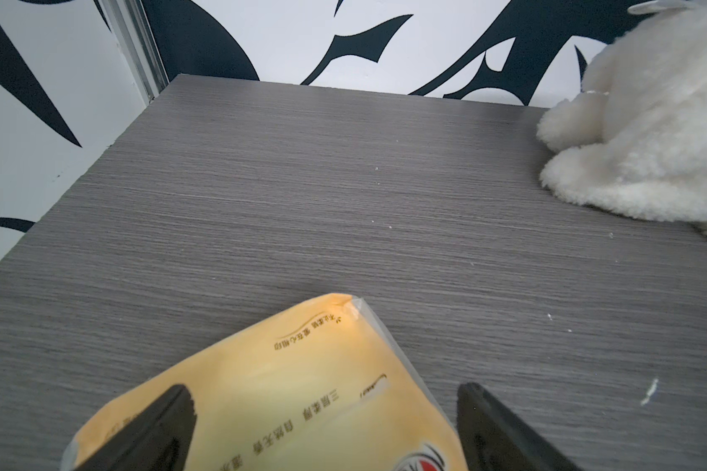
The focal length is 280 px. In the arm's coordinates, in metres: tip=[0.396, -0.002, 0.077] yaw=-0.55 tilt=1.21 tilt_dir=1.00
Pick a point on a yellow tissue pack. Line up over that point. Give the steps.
Yellow tissue pack: pixel (321, 420)
Going straight down, the gripper lands at: (317, 414)
Offset right in the image ~ 0.001 m
Offset up in the image ~ -0.002 m
Image right, in the arm's axes = (cos(yaw), sin(yaw)) = (cos(-0.55), sin(-0.55)) = (0.853, -0.523)
Image up, in the arm's axes = (-sin(yaw), cos(yaw)) = (0.523, 0.853)
Move = offset right * image right + offset up * image up = 0.001 * (0.853, -0.523) + (-0.002) * (0.523, 0.853) = (0.000, -0.002) m
New position = tip + move = (0.396, -0.002) + (0.000, -0.002) = (0.396, -0.004) m
Length of the move = sqrt(0.000**2 + (-0.002)**2) = 0.002 m
Lined up to begin with (within 0.02 m)? 0.002 < 0.02, so yes
